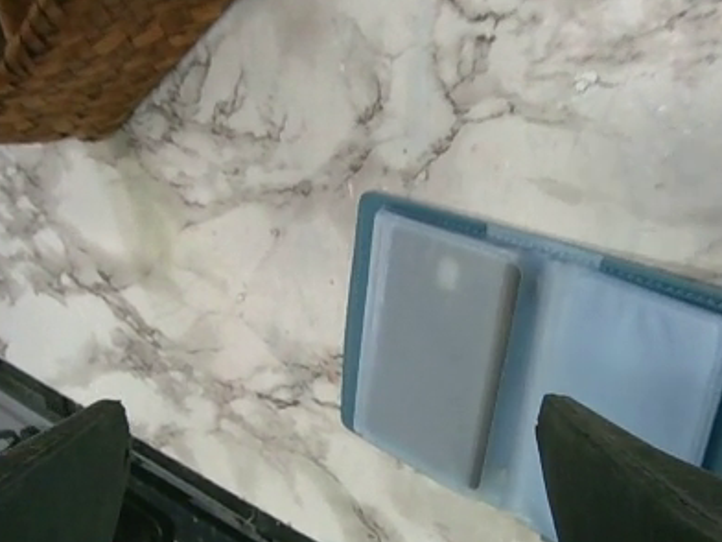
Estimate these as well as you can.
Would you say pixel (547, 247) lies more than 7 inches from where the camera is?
yes
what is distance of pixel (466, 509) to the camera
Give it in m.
The depth is 0.278 meters.
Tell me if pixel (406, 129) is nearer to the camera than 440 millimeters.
yes
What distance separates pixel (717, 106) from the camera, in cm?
That's 19.5 centimeters.
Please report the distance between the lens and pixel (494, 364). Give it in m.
I'd say 0.242 meters.
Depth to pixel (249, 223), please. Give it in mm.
Maybe 335 millimeters.
